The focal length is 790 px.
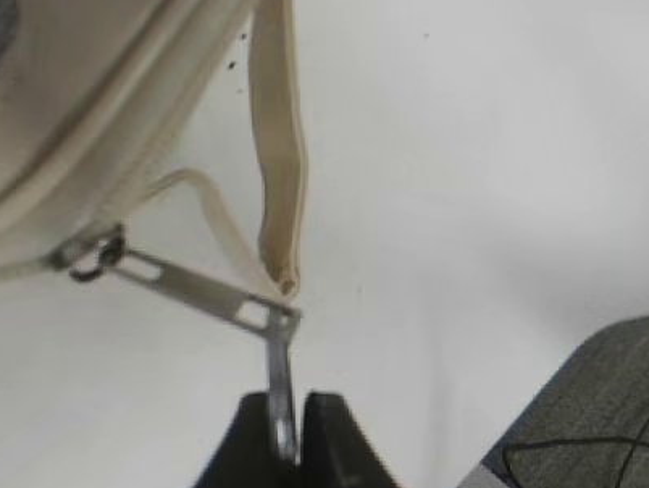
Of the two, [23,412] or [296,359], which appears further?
[296,359]

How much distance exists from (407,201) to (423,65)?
5.2 centimetres

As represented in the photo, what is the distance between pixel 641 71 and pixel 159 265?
0.711 ft

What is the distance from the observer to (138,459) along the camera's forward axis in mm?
260

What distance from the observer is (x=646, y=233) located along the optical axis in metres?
0.340

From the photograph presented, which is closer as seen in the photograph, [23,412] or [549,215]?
[23,412]

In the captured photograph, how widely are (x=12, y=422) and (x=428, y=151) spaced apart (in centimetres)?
17.5

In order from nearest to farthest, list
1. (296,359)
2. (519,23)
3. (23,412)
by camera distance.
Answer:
(23,412)
(296,359)
(519,23)

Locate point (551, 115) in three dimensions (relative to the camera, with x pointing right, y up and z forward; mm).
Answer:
(90, 51, 324)

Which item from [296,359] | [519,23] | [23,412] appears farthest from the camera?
[519,23]

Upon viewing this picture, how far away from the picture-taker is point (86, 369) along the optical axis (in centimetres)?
25.5

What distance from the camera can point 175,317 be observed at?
0.266m

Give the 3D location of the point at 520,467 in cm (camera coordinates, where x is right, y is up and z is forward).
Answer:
(29.9, -34.3, 124.7)

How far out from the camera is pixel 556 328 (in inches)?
12.68

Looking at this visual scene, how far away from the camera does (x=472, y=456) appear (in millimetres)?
307

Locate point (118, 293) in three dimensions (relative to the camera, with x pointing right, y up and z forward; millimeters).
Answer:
(-68, -16, 259)

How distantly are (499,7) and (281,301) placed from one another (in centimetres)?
14.5

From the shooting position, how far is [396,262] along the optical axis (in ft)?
0.975

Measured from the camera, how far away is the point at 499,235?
314mm

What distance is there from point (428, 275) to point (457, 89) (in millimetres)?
72

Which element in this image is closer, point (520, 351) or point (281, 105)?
point (281, 105)

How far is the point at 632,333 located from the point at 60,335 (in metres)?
1.235

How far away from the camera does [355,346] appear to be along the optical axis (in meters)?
0.290
